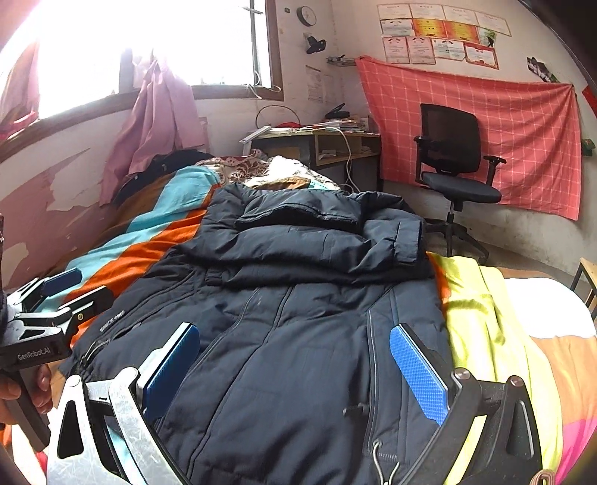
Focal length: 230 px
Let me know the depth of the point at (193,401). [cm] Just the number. 18.1
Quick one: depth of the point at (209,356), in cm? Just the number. 23.5
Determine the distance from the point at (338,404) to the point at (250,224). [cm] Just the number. 36.1
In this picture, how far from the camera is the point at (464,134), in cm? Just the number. 103.0
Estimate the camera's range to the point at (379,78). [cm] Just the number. 123.7
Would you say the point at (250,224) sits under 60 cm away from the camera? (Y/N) Y
